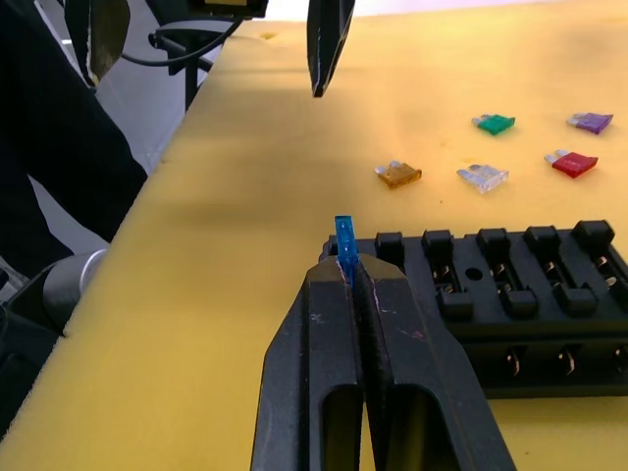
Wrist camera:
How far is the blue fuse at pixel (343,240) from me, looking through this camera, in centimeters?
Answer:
10.2
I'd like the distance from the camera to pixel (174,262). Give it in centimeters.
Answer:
16.4
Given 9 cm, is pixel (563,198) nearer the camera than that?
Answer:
Nope
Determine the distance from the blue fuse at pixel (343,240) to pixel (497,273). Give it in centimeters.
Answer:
5.6
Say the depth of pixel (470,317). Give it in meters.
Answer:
0.106
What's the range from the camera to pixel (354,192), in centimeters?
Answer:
19.3
